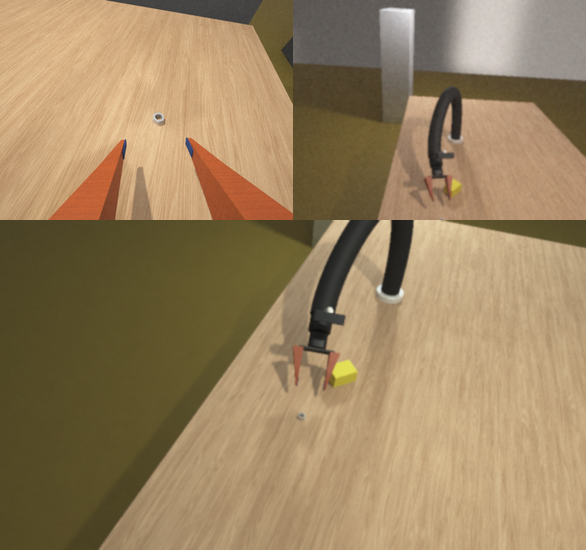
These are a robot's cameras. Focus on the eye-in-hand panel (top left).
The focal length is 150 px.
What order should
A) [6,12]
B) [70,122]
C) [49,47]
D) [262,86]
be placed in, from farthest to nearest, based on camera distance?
1. [6,12]
2. [49,47]
3. [262,86]
4. [70,122]

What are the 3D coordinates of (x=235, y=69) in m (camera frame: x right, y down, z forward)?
(0.196, -0.089, 0.324)

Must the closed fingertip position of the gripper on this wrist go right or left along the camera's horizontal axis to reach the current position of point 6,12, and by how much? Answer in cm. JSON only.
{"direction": "left", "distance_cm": 39.7}

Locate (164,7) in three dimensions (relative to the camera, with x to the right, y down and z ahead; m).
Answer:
(0.067, -0.383, 0.548)

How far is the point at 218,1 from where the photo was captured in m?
0.500

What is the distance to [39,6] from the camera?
0.444m

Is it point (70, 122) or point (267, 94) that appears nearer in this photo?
point (70, 122)

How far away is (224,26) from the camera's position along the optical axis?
1.503ft

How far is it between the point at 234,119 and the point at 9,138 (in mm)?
329

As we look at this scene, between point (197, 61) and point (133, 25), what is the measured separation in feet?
0.702

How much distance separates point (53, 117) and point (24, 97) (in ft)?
0.220

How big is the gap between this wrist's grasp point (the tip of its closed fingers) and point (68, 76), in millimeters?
215

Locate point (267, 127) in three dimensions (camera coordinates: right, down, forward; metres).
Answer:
(0.193, 0.027, 0.235)

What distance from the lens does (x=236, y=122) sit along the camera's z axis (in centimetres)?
23.7

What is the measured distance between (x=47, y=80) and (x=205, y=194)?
0.952 ft

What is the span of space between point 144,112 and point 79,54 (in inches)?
7.92

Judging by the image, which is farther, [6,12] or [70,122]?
[6,12]

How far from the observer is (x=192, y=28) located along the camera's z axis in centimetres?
43.3

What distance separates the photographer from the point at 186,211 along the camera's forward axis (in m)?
0.159

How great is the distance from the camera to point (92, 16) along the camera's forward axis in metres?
0.429

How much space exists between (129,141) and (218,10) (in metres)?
0.577

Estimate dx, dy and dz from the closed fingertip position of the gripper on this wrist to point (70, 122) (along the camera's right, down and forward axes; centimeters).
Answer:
(-12.0, -1.5, 5.8)

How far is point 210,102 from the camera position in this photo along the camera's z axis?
0.258 m

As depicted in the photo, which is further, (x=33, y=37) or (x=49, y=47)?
(x=33, y=37)

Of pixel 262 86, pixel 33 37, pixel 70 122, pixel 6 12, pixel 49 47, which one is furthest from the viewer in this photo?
pixel 6 12

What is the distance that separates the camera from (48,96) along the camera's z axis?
240mm
